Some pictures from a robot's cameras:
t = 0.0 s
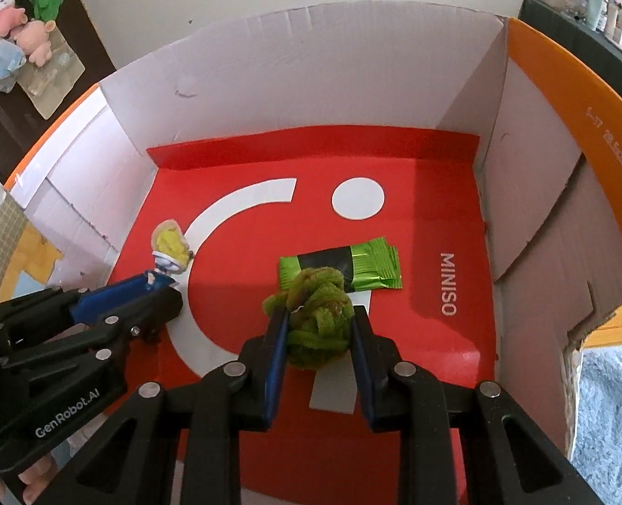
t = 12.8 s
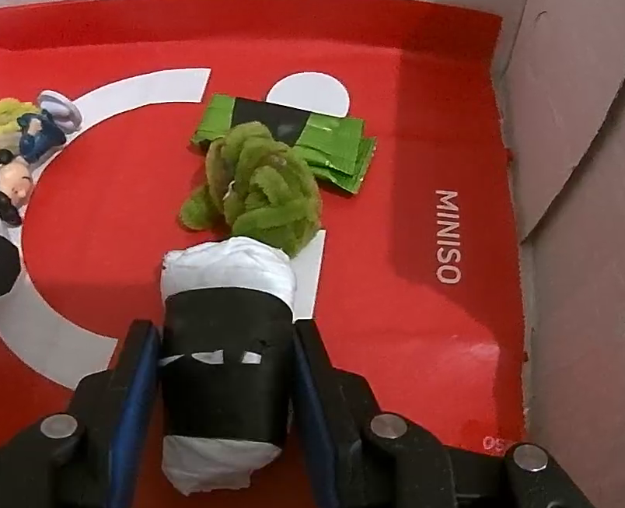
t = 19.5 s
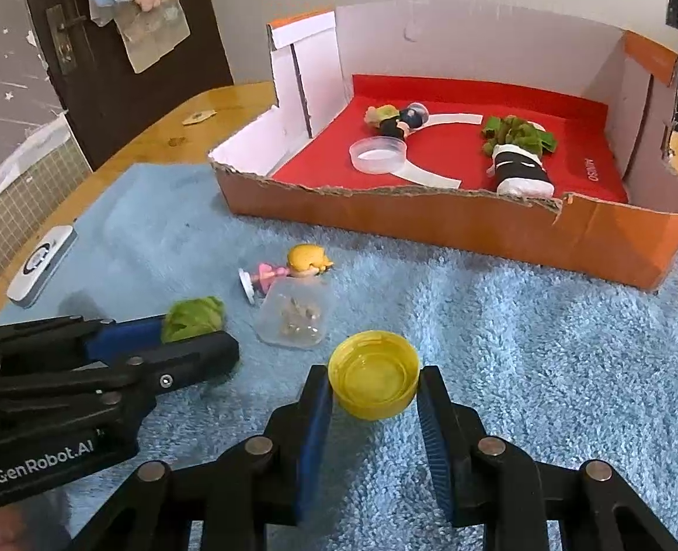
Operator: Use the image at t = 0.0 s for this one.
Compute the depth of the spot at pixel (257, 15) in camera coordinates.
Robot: About 11.3 cm
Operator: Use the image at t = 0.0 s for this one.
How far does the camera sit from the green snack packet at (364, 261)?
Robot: About 13.9 cm
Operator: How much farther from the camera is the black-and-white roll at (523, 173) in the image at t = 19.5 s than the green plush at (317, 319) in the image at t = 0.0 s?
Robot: 7.8 cm
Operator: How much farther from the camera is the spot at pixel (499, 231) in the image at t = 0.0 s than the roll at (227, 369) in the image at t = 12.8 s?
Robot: 2.9 cm
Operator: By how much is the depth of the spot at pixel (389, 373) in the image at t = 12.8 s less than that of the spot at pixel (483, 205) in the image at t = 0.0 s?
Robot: 2.0 cm
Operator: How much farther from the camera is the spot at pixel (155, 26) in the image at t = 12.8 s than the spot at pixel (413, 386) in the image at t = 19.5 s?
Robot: 7.7 cm
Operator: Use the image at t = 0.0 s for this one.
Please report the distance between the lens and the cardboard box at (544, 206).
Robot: About 8.4 cm
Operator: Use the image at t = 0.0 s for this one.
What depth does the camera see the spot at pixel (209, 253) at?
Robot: About 17.2 cm
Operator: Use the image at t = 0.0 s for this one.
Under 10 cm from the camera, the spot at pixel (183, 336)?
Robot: No
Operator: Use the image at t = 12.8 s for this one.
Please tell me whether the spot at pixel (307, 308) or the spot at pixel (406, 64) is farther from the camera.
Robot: The spot at pixel (406, 64)
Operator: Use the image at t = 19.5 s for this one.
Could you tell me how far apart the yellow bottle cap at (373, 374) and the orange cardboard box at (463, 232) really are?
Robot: About 8.8 cm
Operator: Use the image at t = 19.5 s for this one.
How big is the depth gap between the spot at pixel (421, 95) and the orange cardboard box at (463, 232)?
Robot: About 14.8 cm
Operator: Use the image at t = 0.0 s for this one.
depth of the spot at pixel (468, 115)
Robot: About 13.3 cm
